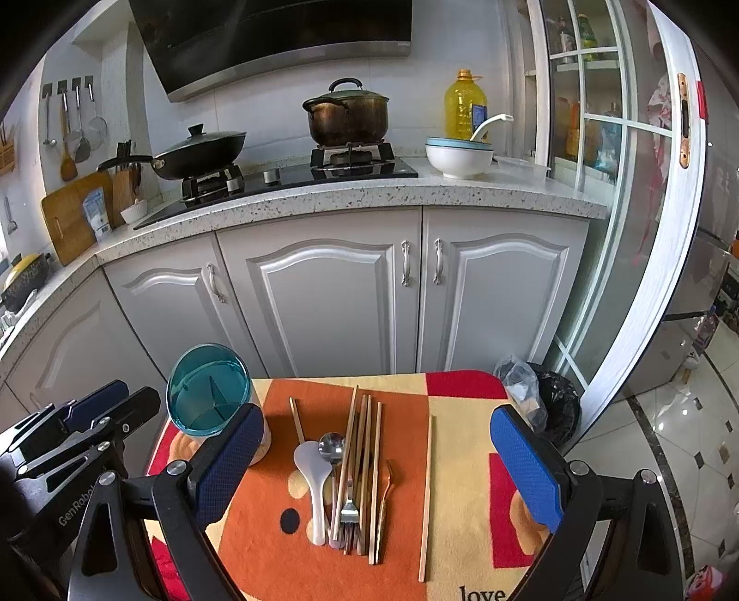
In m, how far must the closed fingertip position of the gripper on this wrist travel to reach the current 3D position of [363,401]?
0.30

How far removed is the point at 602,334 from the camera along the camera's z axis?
2.215 feet

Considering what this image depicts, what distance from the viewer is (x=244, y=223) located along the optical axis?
1.699 feet

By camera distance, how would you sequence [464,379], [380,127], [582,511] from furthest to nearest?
[380,127] > [464,379] > [582,511]

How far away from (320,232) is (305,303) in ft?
0.59

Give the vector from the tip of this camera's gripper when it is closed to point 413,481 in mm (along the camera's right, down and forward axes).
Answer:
(51, 158, 192)

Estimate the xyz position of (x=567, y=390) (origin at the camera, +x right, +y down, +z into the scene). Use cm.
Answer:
(56.7, 18.2, 67.1)

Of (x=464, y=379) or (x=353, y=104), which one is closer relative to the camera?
(x=464, y=379)

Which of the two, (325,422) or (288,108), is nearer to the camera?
(325,422)

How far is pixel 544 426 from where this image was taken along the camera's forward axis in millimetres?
661

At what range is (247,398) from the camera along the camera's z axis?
29.9 centimetres

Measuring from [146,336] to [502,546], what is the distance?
102.2 cm

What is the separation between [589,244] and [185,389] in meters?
0.93

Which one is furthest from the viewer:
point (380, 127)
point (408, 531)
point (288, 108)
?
point (288, 108)

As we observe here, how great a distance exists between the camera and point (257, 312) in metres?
0.67

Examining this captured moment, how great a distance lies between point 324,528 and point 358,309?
1.598 ft

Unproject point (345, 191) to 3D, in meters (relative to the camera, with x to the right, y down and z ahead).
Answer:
(-0.049, -0.247, 0.473)

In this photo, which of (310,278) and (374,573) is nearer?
(374,573)

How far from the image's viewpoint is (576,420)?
61.5 centimetres

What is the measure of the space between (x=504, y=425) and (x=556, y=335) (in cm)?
90.4

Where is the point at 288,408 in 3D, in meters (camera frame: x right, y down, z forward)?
(-0.131, 0.127, 0.421)

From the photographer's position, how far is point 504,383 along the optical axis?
71.4 centimetres

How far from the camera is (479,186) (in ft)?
1.54

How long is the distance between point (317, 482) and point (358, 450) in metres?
0.07

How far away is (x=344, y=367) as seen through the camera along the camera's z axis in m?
0.80

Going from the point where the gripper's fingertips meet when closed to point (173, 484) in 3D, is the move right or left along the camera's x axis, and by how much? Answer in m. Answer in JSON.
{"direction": "left", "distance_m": 0.059}

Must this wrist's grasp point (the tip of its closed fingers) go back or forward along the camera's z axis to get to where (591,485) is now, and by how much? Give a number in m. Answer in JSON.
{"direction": "back", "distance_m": 0.074}
